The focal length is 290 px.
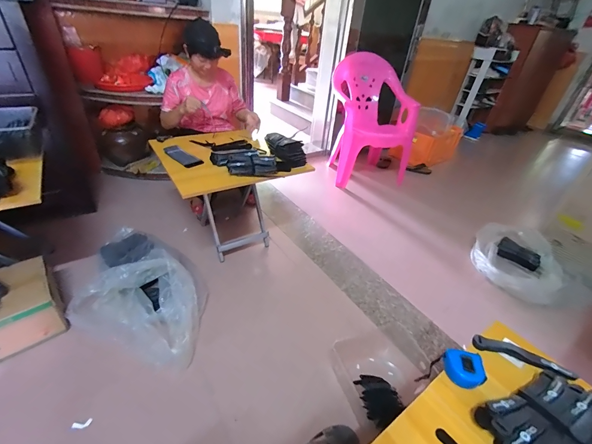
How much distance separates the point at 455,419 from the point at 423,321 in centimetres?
82.6

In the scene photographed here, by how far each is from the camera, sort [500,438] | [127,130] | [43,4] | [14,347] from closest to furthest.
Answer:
[500,438] < [14,347] < [43,4] < [127,130]

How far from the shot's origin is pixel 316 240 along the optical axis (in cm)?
170.5

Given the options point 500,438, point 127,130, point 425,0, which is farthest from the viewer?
point 425,0

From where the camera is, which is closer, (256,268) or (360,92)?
(256,268)

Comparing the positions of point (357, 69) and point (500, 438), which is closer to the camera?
point (500, 438)

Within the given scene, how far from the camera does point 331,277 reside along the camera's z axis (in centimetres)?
148.9

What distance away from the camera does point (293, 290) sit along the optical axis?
4.911 feet

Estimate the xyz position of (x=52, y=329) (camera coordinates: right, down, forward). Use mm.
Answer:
(-888, 392, 1052)

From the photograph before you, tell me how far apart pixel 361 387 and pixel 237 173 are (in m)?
0.881

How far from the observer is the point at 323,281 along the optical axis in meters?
1.487

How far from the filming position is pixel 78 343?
1076mm

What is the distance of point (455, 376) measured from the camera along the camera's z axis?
0.578 m

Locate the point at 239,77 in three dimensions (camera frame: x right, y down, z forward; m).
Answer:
(-0.380, -0.962, 1.923)

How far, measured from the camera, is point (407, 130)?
2.115 meters

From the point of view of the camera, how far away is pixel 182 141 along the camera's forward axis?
1.456 meters

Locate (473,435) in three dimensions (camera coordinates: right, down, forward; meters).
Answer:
(0.310, 0.373, 0.504)

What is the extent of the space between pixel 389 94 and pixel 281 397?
2272mm

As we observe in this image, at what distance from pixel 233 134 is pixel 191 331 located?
3.213 feet

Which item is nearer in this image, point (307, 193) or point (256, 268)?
point (256, 268)

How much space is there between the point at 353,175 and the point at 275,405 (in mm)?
1828

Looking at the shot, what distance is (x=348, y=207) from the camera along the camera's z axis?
2.224m

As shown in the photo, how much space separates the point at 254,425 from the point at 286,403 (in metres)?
0.131
